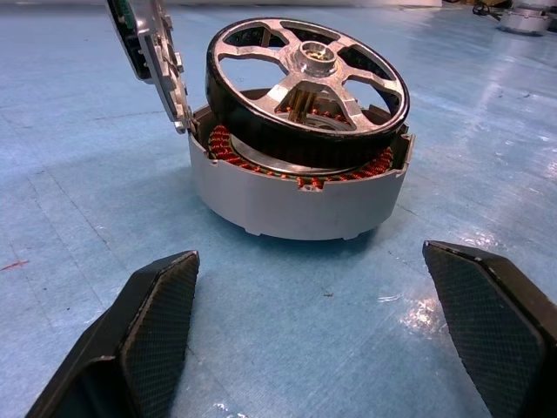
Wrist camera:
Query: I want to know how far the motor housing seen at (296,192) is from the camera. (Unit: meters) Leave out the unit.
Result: 0.104
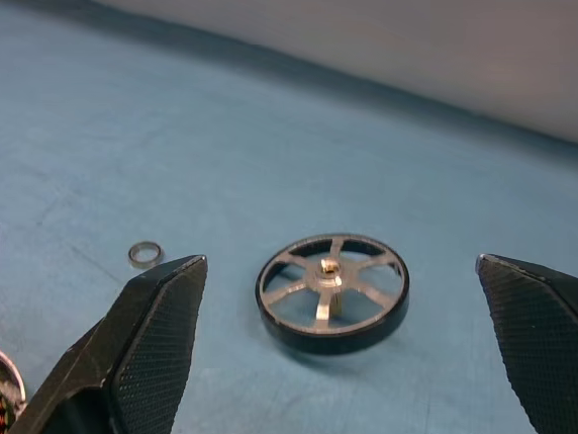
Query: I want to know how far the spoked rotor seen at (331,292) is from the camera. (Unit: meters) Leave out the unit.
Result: 0.209
